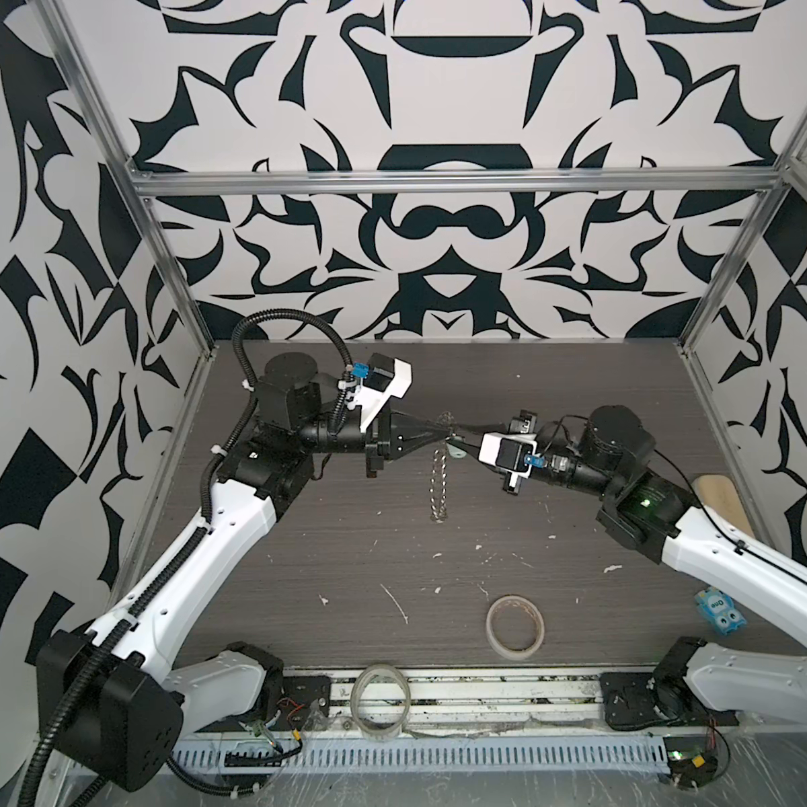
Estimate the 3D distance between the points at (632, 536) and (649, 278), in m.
0.782
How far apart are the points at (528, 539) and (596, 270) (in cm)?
61.0
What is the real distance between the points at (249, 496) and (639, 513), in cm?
40.7
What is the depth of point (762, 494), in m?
1.031
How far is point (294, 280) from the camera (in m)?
1.137
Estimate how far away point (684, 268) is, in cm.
112.3
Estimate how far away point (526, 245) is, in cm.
107.8
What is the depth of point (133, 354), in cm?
98.6
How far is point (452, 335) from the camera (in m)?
1.259
